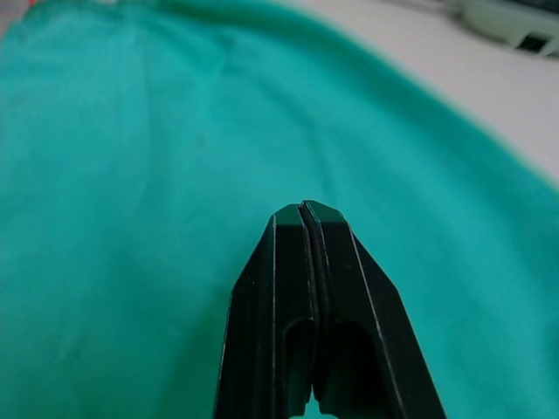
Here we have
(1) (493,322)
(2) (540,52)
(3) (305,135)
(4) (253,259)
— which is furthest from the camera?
(2) (540,52)

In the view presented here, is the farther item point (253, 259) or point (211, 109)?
point (211, 109)

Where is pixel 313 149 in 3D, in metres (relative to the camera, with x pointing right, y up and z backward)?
(0.018, 0.029, -0.179)

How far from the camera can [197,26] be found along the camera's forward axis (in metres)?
0.238

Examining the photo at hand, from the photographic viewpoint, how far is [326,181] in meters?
0.163

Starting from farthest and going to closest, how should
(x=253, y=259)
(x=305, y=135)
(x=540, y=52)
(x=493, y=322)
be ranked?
1. (x=540, y=52)
2. (x=305, y=135)
3. (x=493, y=322)
4. (x=253, y=259)

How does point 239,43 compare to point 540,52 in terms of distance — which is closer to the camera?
point 239,43

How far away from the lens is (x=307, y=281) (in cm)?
6.3

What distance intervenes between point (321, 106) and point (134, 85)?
11.1 centimetres

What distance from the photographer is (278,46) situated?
23.2 centimetres

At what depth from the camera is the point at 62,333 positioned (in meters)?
0.103

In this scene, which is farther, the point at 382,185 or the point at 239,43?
the point at 239,43

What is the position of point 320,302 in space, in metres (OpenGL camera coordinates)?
(0.007, -0.017, -0.061)

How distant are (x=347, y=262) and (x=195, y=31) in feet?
0.737

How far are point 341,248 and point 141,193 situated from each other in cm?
10.0

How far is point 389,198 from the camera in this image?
162 mm

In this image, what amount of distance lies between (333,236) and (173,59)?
0.197 metres

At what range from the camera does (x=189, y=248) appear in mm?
125

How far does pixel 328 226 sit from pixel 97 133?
0.140 metres

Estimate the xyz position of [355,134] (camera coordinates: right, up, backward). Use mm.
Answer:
(42, 39, -190)

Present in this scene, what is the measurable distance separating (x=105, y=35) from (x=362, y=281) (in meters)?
0.240

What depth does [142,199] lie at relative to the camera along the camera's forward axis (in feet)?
0.457

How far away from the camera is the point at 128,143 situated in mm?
161
